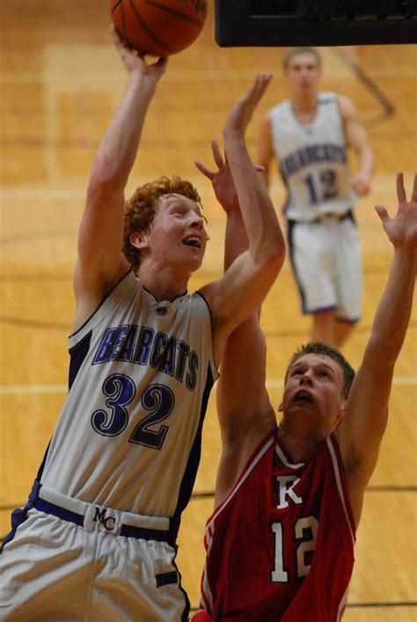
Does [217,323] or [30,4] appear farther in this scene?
[30,4]

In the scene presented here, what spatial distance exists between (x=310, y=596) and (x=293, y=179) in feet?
32.5

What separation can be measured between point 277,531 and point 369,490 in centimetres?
626

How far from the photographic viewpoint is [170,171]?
86.9 feet

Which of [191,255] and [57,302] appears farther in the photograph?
[57,302]

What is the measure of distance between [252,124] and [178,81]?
583 centimetres

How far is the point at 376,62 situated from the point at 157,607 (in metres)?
31.7

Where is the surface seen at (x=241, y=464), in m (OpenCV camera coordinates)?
(0.12, 0.54, 8.48)

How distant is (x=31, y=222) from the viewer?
24578mm

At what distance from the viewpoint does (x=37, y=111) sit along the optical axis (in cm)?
3284

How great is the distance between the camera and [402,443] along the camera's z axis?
15.5m

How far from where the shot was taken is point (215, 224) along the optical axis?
2434 cm

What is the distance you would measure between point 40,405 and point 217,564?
847 cm

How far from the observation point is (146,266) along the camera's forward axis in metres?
8.08

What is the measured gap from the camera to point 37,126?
31328 mm

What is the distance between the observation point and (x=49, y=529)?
287 inches

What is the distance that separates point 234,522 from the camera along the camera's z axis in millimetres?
8156

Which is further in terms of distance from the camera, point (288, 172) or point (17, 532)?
point (288, 172)

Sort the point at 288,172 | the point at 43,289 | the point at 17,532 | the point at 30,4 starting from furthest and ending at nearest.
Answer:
the point at 30,4, the point at 43,289, the point at 288,172, the point at 17,532

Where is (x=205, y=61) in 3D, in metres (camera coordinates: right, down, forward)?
(-0.05, -4.00, 38.50)

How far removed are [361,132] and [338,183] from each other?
523 mm

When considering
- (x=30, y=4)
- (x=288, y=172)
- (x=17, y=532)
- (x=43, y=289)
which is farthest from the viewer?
(x=30, y=4)

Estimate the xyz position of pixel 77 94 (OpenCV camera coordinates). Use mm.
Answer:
(-1859, -3073, 34187)
